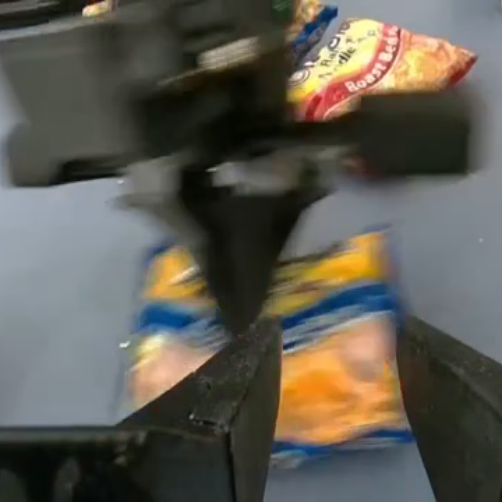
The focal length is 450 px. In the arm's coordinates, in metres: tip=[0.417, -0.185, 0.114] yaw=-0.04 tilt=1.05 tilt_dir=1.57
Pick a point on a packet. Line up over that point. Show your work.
Packet: at (379, 57)
Going straight down, the gripper lands at: (340, 449)
Error right in the image: about 0.043 m
Error up in the image: about 0.252 m
Image right, in the arm's axes = (cos(yaw), sin(yaw)) = (cos(-0.04), sin(-0.04)) = (0.999, -0.040)
Image up, in the arm's axes = (-sin(yaw), cos(yaw)) = (0.040, 0.999)
Move = error right * image right + error up * image up = 0.043 * (0.999, -0.040) + 0.252 * (0.040, 0.999) = (0.053, 0.250) m
New position = tip + move = (0.417, -0.185) + (0.053, 0.250) = (0.470, 0.065) m
Distance to move = sqrt(0.053^2 + 0.250^2) = 0.256 m
Already lined up (within 0.02 m)? 0.256 >= 0.02, so no
